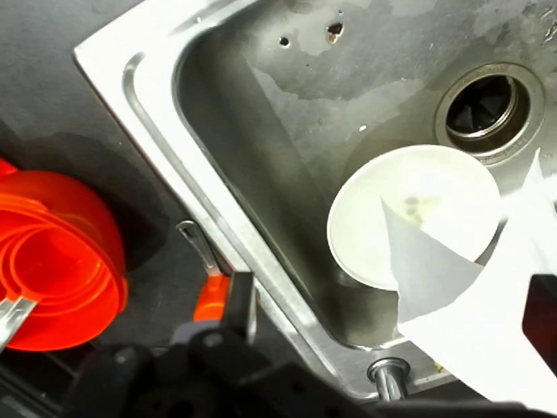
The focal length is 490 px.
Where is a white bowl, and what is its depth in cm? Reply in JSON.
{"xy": [434, 184], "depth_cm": 51.2}
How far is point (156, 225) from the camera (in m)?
0.423
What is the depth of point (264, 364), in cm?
10.3
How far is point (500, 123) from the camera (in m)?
0.559
